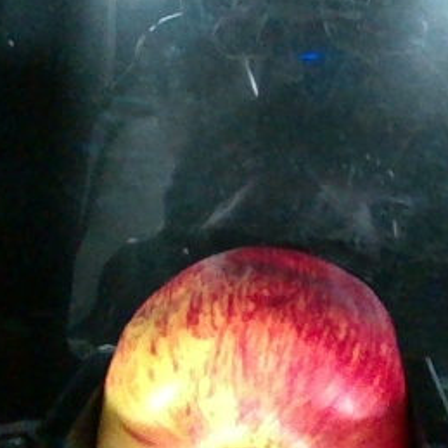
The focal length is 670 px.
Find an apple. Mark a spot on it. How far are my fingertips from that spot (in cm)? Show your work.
Where the fingertips would meet: at (261, 418), depth ~ 16.4 cm
Apple: at (256, 419), depth ~ 12.3 cm
Ahead = object depth - fingertip depth = 12.3 - 16.4 = -4.1 cm
Right of the fingertips ~ 0.2 cm
Down from the fingertips ~ -1.5 cm
Straight-line distance = sqrt(ahead**2 + right**2 + down**2) = sqrt((-4.1)**2 + 0.2**2 + (-1.5)**2) = 4.4 cm
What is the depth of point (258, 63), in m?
0.179
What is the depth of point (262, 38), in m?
0.178
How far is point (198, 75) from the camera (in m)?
0.180
